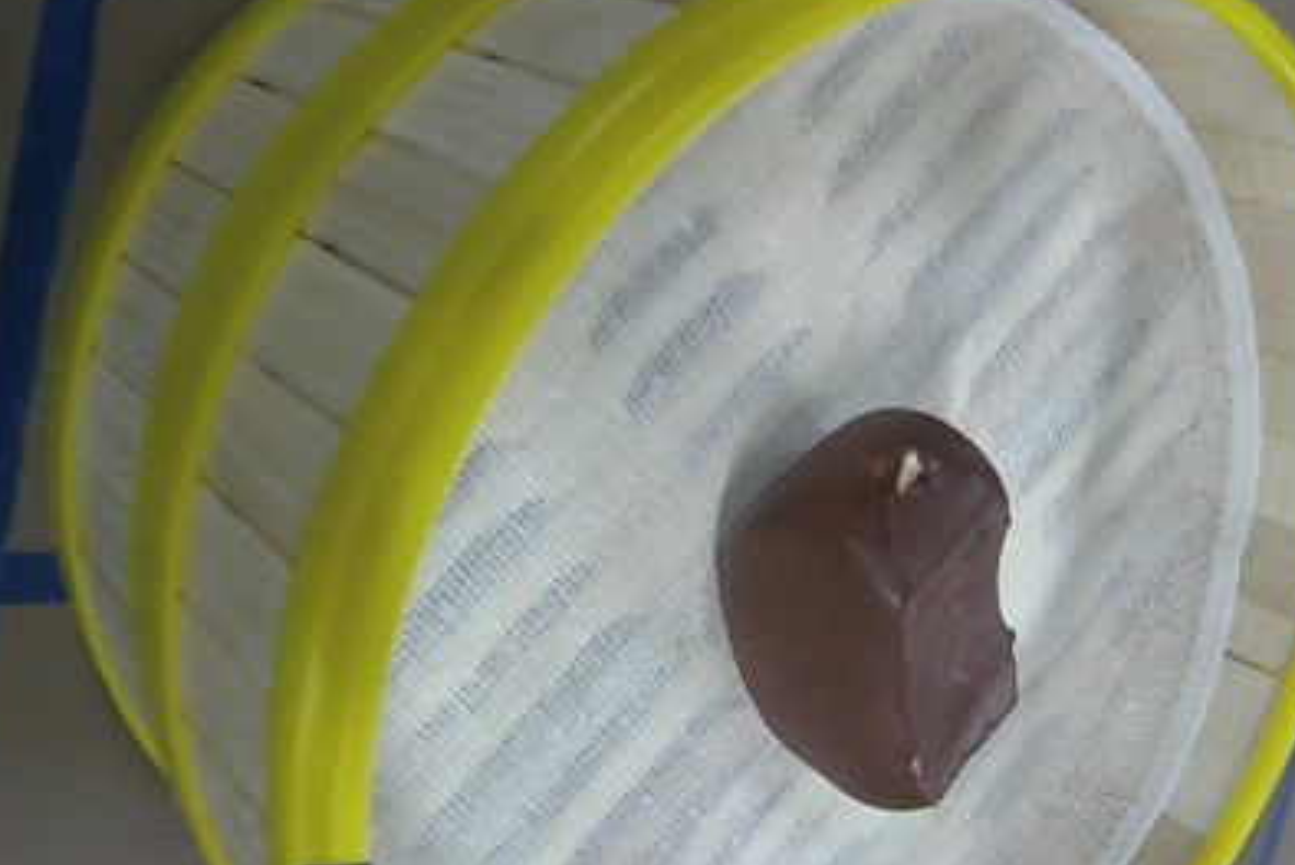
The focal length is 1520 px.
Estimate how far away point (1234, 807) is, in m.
0.31
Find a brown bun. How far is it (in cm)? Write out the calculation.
Location: (872, 616)
Edge pixels: (856, 417), (877, 805)
Apparent size = √((877 - 856)² + (805 - 417)²) = 389 px
True size ≈ 6.6 cm
Depth = focal length × true size / apparent size = 1520 × 6.6 / 389 = 25.8 cm
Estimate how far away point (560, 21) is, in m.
0.21
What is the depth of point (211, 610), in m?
0.21
